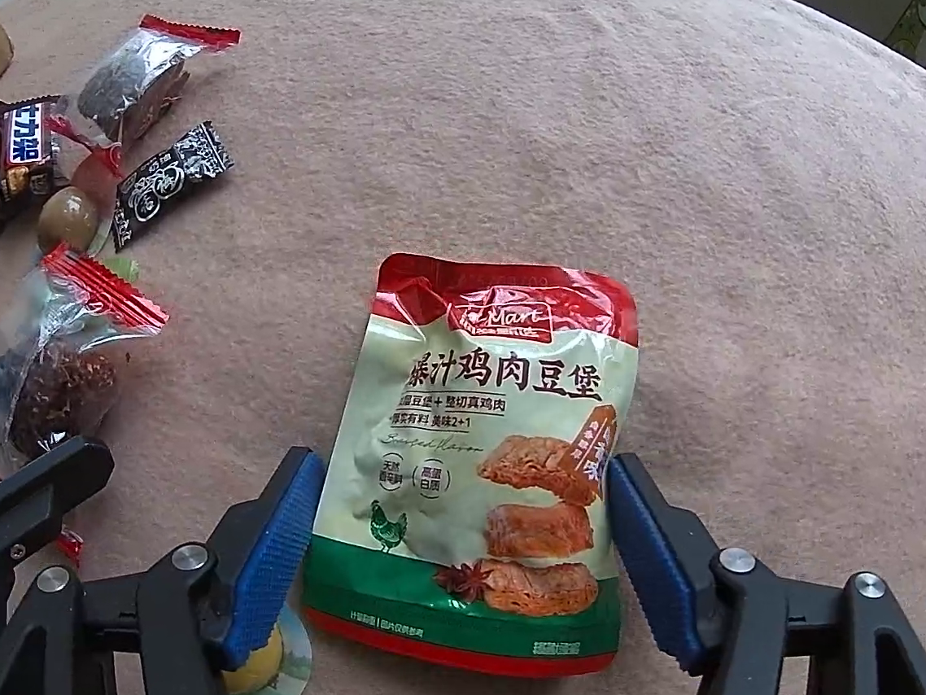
How far should the jaws open to grab the green chicken-snack pouch?
Answer: 0.061 meters
What's the range from the camera to the green chicken-snack pouch?
Answer: 0.097 meters
